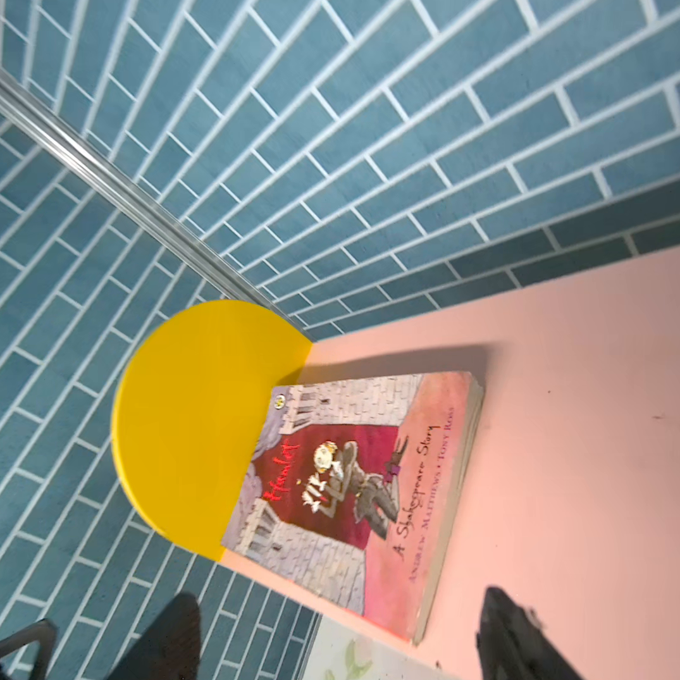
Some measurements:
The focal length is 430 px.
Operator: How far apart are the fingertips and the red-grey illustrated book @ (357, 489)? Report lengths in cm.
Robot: About 17.4 cm.
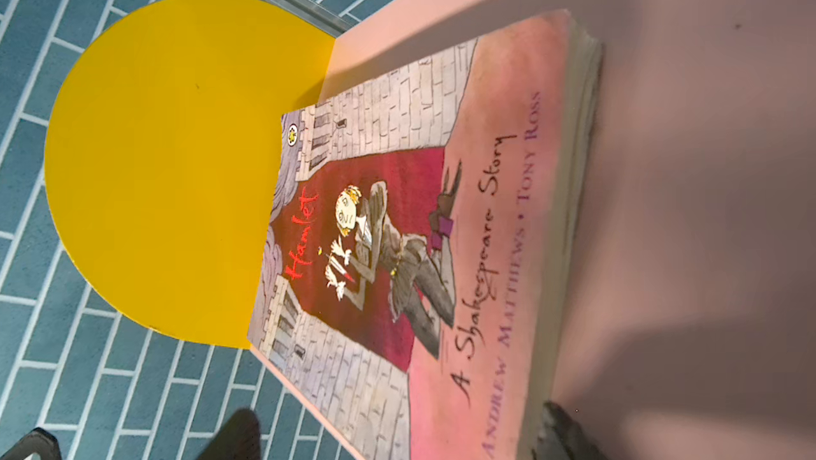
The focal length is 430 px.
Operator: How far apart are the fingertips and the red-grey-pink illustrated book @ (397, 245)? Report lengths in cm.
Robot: About 7.1 cm.
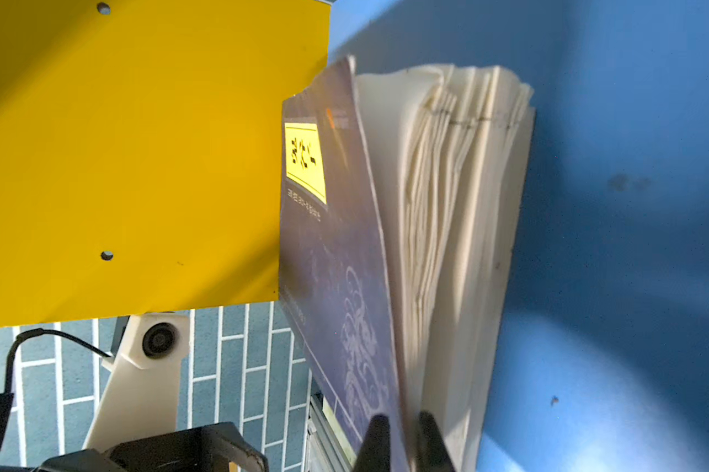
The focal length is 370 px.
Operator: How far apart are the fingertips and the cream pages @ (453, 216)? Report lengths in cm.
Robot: About 5.4 cm.
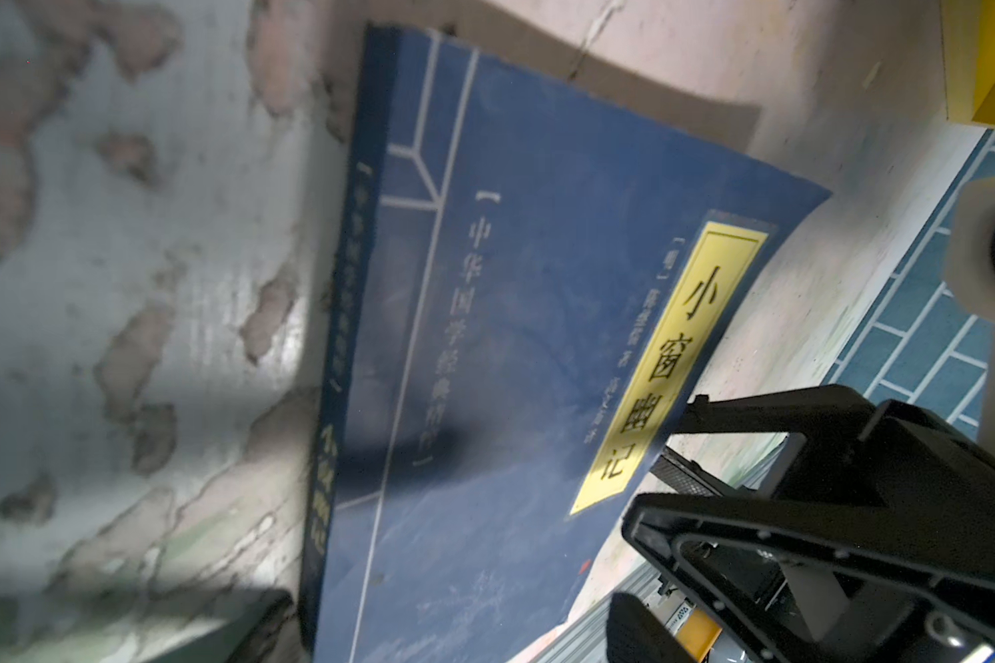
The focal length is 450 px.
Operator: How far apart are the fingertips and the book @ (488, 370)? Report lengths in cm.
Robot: About 5.0 cm.
